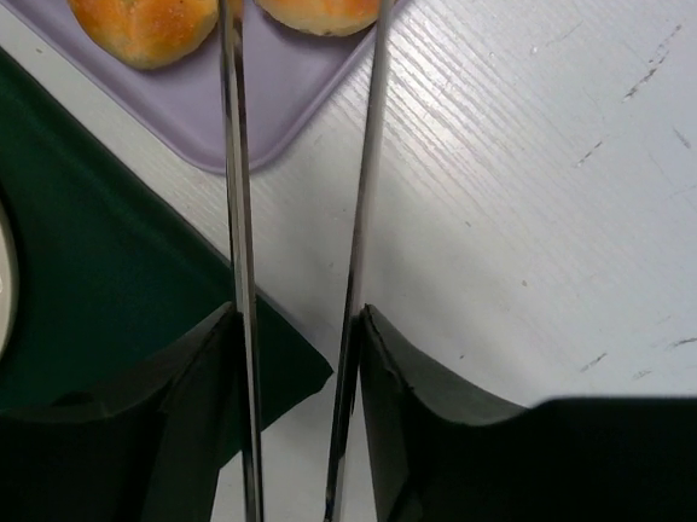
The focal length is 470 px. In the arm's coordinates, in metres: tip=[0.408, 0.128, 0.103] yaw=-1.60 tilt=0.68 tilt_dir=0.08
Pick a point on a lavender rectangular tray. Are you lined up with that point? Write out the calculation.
Lavender rectangular tray: at (259, 98)
Spot straight below the gripper: (322, 257)
Gap right in the image ≈ -0.030 m
Gap up in the image ≈ 0.075 m
Image right, in the arm's axes = (cos(yaw), sin(yaw)) = (cos(-1.60), sin(-1.60)) = (-0.029, -1.000)
Image up, in the arm's axes = (-sin(yaw), cos(yaw)) = (1.000, -0.029)
Move = gap right × image right + gap up × image up = -0.030 × (-0.029, -1.000) + 0.075 × (1.000, -0.029) = (0.076, 0.028) m
New position = tip + move = (0.408, 0.128) + (0.076, 0.028) = (0.484, 0.156) m
Distance to move = √(0.076² + 0.028²) = 0.081 m
Lined up (within 0.02 m)? 0.081 ≥ 0.02, so no
